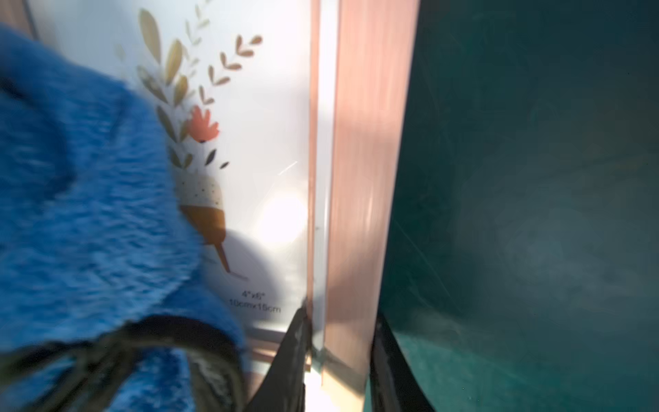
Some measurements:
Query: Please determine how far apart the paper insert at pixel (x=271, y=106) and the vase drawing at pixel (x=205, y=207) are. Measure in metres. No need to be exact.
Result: Roughly 0.04 m
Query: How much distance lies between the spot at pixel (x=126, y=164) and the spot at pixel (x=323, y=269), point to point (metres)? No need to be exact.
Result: Roughly 0.06 m
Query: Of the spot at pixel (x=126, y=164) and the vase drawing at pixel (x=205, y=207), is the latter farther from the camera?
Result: Yes
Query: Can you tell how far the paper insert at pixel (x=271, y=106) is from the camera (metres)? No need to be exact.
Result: Roughly 0.07 m
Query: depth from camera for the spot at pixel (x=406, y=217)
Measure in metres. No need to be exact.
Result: Roughly 0.08 m
